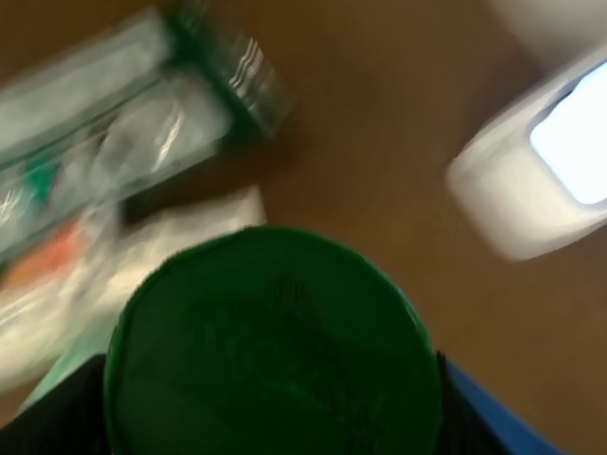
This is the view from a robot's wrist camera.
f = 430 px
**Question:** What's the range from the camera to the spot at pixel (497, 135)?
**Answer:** Around 12.2 in.

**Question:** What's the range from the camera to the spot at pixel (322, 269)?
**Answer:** Around 3.4 in.

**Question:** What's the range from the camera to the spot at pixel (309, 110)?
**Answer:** Around 13.1 in.

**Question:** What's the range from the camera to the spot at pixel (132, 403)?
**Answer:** Around 2.9 in.

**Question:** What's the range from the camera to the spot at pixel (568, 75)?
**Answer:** Around 11.2 in.

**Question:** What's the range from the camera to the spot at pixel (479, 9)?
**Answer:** Around 14.9 in.

